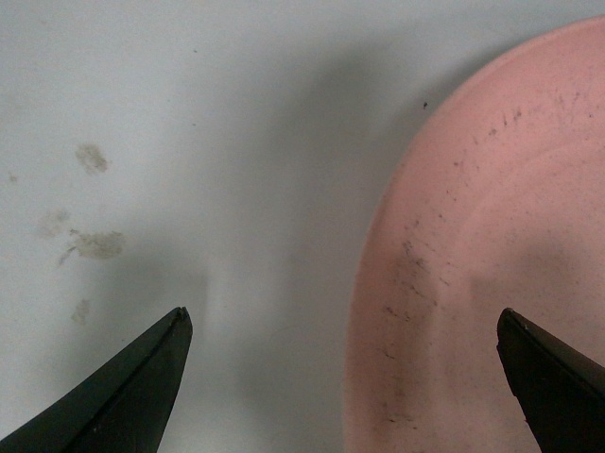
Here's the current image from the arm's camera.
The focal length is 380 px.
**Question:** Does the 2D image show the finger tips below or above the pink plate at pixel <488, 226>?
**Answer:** Below.

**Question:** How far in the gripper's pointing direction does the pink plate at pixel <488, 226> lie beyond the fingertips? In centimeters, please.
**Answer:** Roughly 2.9cm.

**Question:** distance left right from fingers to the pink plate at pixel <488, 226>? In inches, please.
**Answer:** Right 2.0in.

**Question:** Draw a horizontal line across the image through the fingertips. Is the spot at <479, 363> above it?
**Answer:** No.

